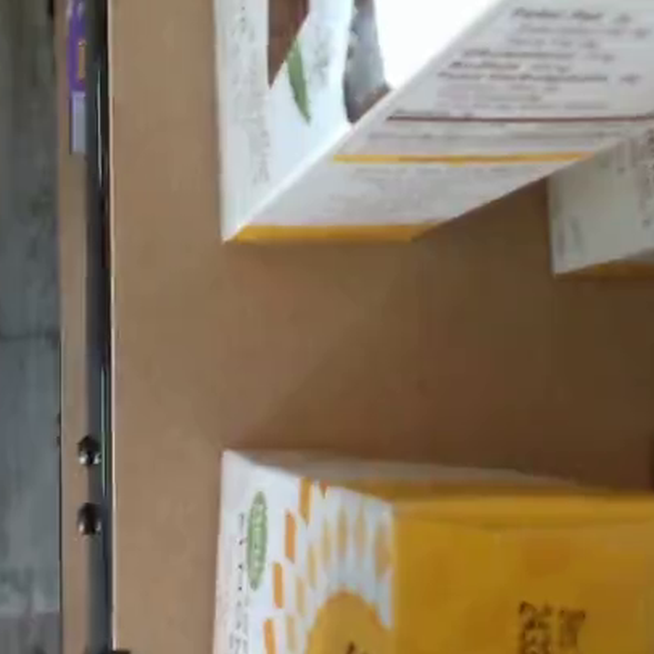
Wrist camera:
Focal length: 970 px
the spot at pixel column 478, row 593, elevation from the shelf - 5.3 inches
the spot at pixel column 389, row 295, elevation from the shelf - 0.0 inches
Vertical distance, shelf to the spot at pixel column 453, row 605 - 5.2 inches
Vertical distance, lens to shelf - 9.8 inches
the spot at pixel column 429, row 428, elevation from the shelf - 0.0 inches
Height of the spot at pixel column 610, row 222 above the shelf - 1.2 inches
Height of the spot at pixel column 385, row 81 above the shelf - 5.0 inches
